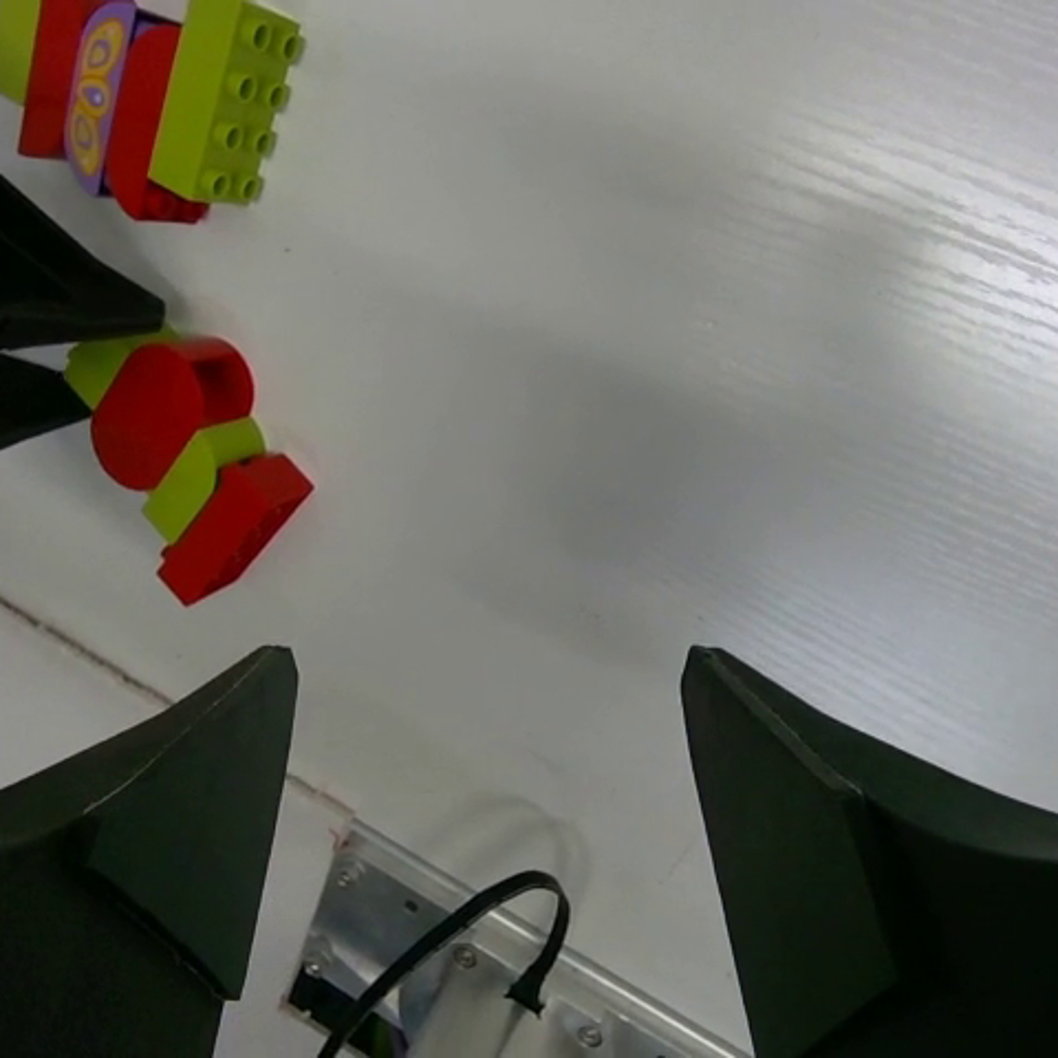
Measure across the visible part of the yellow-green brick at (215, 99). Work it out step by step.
Real span ~ 3.3 cm
Opposite edges: (171, 86), (274, 118)
Apparent span = sqrt((274 - 171)**2 + (118 - 86)**2) = 108 px
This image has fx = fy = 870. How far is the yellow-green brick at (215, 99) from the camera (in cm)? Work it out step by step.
Distance from the camera = focal length * real span / apparent span = 870 * 3.3 / 108 = 26.6 cm
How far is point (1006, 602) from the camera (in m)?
0.260
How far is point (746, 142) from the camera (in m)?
0.250
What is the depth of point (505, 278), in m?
0.287
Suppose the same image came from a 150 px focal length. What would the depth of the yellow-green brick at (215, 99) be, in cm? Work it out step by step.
Distance from the camera = focal length * real span / apparent span = 150 * 3.3 / 108 = 4.6 cm
